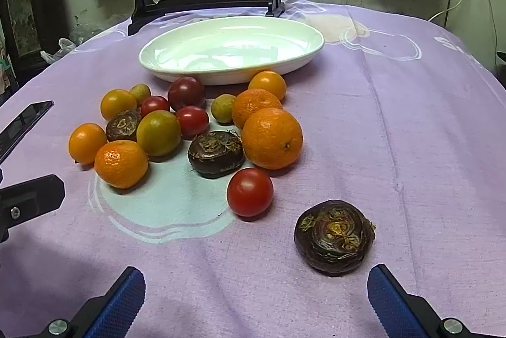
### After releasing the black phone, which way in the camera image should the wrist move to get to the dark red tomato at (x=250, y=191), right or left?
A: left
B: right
B

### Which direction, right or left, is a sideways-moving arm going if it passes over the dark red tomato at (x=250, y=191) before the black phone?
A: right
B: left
B

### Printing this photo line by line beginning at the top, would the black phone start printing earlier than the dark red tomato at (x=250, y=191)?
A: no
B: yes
B

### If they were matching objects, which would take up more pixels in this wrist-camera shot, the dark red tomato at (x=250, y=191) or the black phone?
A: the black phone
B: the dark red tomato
B

